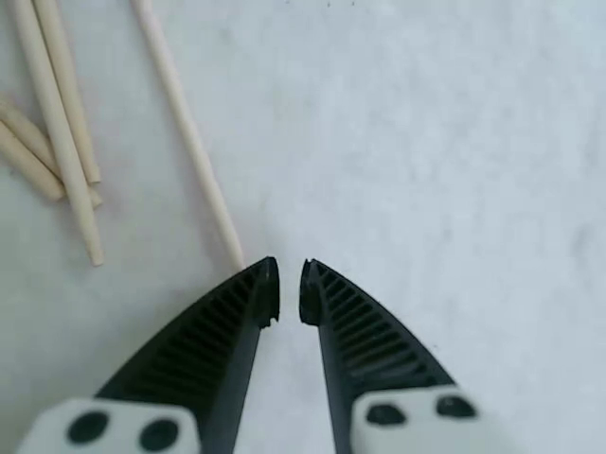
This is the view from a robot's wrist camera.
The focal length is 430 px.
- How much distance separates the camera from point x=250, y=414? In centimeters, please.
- ~15.3 centimeters
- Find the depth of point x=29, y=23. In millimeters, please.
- ~137 millimeters
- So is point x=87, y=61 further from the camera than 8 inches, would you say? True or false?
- false
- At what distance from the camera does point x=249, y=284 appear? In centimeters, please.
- ~12.6 centimeters
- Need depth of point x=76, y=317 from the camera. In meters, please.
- ~0.140 meters
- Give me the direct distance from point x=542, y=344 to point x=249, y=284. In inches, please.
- ~5.4 inches
